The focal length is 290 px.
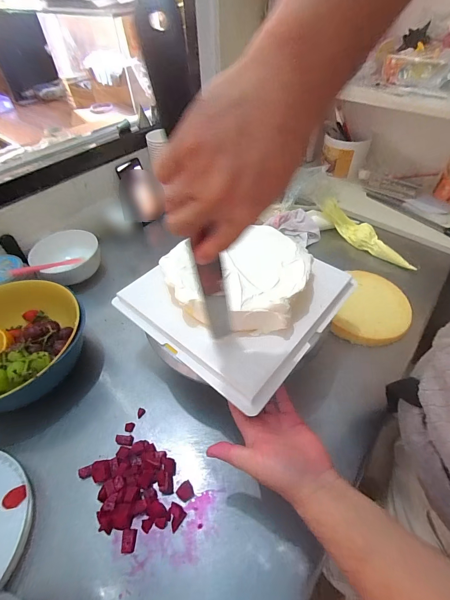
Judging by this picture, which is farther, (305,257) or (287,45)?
(305,257)

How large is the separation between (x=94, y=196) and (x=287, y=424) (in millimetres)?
702

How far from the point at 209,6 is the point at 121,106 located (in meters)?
0.472

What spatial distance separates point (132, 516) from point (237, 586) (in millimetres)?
152

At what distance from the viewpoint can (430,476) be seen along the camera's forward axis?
33.2 centimetres

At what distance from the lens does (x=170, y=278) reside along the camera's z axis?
1.355ft

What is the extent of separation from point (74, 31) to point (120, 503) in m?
2.009

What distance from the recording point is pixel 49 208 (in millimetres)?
672

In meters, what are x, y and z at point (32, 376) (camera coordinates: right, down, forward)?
(-0.281, 0.112, 0.425)

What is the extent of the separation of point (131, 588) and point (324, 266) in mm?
506

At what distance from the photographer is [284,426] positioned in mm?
354

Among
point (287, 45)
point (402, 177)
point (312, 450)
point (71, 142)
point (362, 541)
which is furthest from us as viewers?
point (402, 177)

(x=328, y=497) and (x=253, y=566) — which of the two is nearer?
(x=328, y=497)

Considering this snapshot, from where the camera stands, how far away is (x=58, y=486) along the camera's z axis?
0.423m

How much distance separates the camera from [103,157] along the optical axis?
718 millimetres

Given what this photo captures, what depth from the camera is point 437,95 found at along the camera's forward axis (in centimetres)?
67.1

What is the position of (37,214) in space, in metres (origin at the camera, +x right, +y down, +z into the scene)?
(-0.423, -0.193, 0.658)

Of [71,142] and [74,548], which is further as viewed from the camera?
[71,142]

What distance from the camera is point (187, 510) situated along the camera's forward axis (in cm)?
39.2

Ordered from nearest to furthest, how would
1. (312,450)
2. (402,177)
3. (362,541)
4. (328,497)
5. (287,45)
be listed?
1. (287,45)
2. (362,541)
3. (328,497)
4. (312,450)
5. (402,177)

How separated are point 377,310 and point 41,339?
64.9 centimetres

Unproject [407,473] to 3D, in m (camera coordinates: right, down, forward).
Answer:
(0.268, 0.254, 0.428)

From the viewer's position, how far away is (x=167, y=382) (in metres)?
0.518
